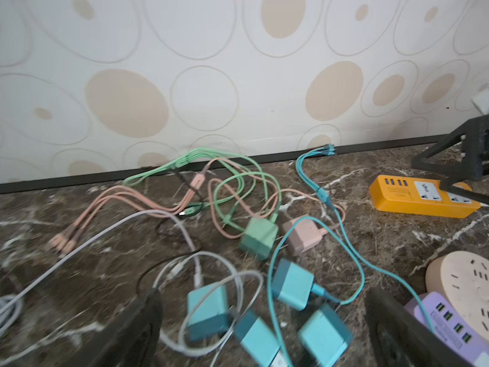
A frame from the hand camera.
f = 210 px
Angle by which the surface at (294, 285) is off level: 4°
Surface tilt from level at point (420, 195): 2°
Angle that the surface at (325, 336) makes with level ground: 4°
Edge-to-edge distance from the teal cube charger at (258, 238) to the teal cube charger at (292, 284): 17 mm
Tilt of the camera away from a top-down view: 37°
